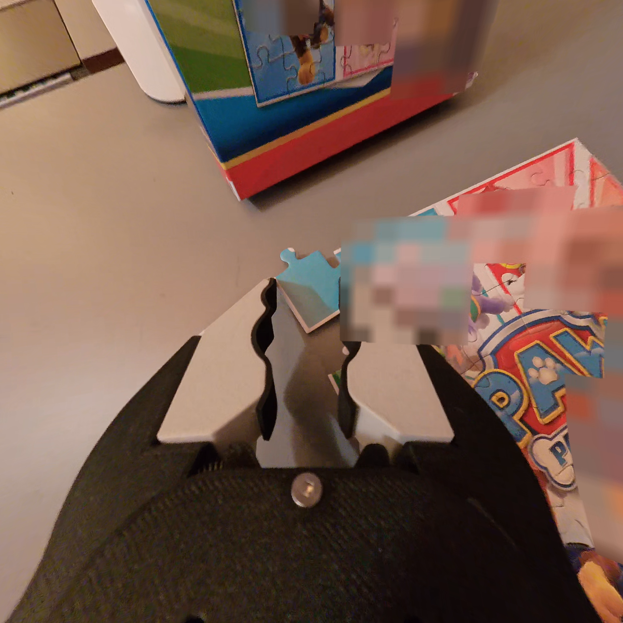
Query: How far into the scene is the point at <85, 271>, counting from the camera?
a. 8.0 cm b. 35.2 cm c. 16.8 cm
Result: c.
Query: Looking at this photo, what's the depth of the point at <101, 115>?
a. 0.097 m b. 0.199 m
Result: b.
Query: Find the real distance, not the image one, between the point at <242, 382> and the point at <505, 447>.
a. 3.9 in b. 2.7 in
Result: b.
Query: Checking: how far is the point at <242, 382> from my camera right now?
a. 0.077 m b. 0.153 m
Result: a.
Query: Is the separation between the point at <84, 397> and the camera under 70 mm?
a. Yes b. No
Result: b.
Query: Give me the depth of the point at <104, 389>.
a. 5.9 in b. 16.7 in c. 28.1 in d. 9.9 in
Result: a.
